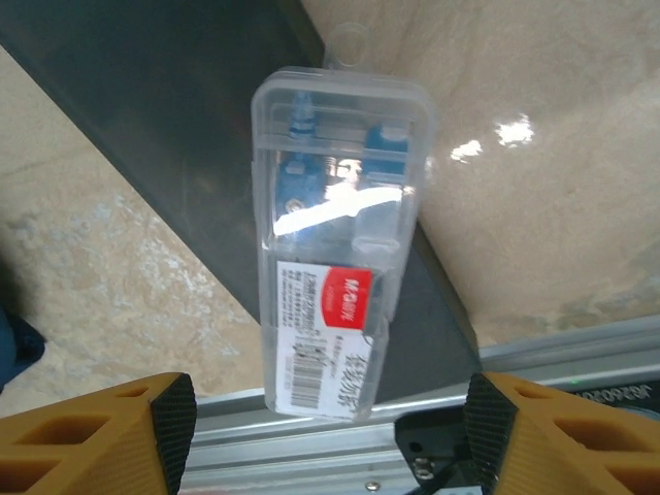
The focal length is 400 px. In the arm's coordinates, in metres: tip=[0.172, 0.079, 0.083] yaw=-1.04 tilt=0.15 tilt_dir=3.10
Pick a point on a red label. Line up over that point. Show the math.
Red label: at (347, 297)
Spot straight below the gripper: (343, 309)
Gap right in the image ≈ 0.001 m
Gap up in the image ≈ 0.005 m
Image right, in the arm's axes = (cos(yaw), sin(yaw)) = (cos(-1.04), sin(-1.04)) = (0.506, -0.862)
Image up, in the arm's axes = (-sin(yaw), cos(yaw)) = (0.862, 0.506)
Move = gap right × image right + gap up × image up = 0.001 × (0.506, -0.862) + 0.005 × (0.862, 0.506) = (0.005, 0.002) m
New position = tip + move = (0.172, 0.079) + (0.005, 0.002) = (0.177, 0.081) m
Length of the move = √(0.005² + 0.002²) = 0.005 m
Lined up before moving (within 0.02 m)? 0.005 < 0.02, so yes
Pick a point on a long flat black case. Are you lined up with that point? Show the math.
Long flat black case: at (175, 125)
Spot straight below the gripper: (343, 309)
Gap right in the image ≈ -0.047 m
Gap up in the image ≈ 0.050 m
Image right, in the arm's axes = (cos(yaw), sin(yaw)) = (cos(-1.04), sin(-1.04)) = (0.506, -0.862)
Image up, in the arm's axes = (-sin(yaw), cos(yaw)) = (0.862, 0.506)
Move = gap right × image right + gap up × image up = -0.047 × (0.506, -0.862) + 0.050 × (0.862, 0.506) = (0.019, 0.066) m
New position = tip + move = (0.172, 0.079) + (0.019, 0.066) = (0.191, 0.145) m
Length of the move = √(0.019² + 0.066²) = 0.069 m
Lined up (within 0.02 m)? 0.069 ≥ 0.02, so no
